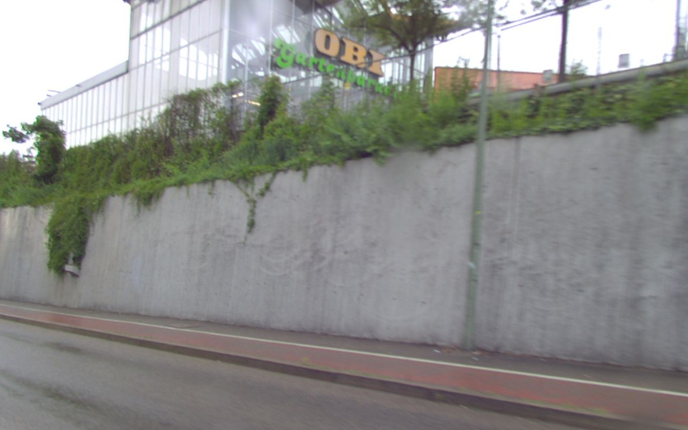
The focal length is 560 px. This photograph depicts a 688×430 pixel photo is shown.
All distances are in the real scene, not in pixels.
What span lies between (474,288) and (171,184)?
11.2m

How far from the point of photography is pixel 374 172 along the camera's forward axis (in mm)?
11048

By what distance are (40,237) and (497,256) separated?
2232cm

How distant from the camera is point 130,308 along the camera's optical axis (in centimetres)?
1717

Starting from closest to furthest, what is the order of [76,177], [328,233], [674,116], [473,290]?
1. [674,116]
2. [473,290]
3. [328,233]
4. [76,177]

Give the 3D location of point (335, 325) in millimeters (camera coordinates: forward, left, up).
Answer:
(11062, 181, -2150)

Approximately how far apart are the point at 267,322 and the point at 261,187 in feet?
10.4

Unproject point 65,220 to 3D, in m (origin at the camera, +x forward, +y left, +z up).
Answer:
(21.82, 10.72, -0.23)

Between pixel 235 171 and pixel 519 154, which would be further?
pixel 235 171

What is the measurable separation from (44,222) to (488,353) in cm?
2194

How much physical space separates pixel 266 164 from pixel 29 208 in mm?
18526

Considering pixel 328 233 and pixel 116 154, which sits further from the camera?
pixel 116 154

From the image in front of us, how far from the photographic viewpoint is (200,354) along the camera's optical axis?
1432 cm

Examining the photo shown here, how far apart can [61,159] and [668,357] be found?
1064 inches

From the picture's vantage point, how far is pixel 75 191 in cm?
2411

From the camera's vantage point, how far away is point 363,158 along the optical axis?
11.4 meters

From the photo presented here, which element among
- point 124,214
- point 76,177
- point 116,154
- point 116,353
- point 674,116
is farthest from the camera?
point 76,177

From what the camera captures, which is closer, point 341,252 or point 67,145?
point 341,252

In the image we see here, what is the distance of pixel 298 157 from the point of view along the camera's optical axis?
14045mm

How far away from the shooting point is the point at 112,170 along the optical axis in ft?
73.2

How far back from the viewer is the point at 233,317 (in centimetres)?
1350

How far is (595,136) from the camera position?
812 cm

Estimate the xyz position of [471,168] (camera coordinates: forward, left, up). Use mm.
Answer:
(9472, -2152, 760)
